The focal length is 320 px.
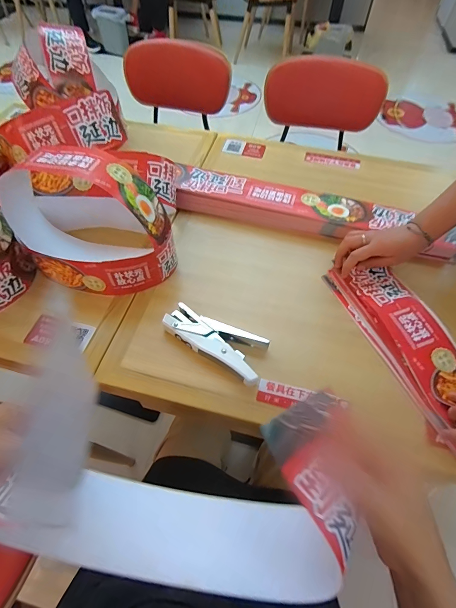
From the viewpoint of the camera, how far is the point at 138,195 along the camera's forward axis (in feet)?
1.58

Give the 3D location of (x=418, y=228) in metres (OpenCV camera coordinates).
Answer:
(0.302, -0.118, 0.518)

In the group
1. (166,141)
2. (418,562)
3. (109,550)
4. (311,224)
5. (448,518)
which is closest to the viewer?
(418,562)

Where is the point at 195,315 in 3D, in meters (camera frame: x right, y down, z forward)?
(-0.051, 0.019, 0.492)

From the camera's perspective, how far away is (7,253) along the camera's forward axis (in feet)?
1.61

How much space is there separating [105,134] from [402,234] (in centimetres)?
52.3

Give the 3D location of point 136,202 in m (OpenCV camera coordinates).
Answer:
(-0.132, -0.143, 0.466)

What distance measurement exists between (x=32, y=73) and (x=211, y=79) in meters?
0.62

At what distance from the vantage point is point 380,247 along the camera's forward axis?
0.53 m

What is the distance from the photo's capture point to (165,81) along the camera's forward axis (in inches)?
44.79

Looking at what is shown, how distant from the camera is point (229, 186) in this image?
656mm

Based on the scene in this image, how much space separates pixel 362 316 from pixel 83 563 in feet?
1.57

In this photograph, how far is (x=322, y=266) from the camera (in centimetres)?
58.0

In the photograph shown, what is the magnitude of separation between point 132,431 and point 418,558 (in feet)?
3.34

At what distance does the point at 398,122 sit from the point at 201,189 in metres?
2.29

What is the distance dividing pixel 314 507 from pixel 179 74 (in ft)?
4.22

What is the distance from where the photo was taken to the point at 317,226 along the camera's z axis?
24.00 inches

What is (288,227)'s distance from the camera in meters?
0.62

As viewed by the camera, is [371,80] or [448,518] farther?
[448,518]

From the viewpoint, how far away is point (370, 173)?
0.76 meters

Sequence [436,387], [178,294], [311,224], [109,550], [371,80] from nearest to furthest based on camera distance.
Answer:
[109,550] < [436,387] < [178,294] < [311,224] < [371,80]

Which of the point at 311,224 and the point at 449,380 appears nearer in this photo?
the point at 449,380

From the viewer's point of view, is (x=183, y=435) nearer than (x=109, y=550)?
No
